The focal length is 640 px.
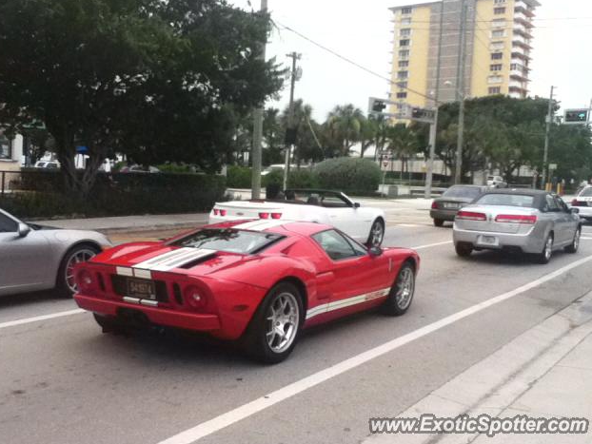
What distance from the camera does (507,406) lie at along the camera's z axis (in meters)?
4.78

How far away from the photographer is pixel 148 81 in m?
20.2

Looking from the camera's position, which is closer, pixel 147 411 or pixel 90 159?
pixel 147 411

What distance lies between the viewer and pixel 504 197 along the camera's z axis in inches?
515

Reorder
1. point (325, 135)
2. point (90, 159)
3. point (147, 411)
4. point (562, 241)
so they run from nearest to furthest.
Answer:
1. point (147, 411)
2. point (562, 241)
3. point (90, 159)
4. point (325, 135)

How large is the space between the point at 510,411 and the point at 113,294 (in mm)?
3318

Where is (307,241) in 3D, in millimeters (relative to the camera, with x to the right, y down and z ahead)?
(116, 186, 6219)

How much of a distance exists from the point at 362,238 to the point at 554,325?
650 cm

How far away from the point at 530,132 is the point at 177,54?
186 feet

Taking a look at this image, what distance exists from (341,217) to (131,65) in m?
7.83

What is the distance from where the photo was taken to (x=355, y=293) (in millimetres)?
6586

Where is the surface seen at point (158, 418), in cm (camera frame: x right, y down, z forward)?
(-92, 132, 425)

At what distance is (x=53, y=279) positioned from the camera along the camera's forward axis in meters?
7.62

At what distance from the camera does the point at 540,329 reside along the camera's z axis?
292 inches

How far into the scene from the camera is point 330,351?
606 cm

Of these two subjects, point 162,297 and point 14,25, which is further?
point 14,25

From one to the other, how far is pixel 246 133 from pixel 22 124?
53.8m

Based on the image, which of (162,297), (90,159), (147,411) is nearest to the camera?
(147,411)

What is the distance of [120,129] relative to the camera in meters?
20.9

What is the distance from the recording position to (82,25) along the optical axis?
1564 cm

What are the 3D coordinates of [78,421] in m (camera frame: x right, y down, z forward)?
(-1.42, 1.31, 4.15)

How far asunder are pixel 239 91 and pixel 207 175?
5.41 m

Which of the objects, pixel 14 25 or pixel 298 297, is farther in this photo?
pixel 14 25
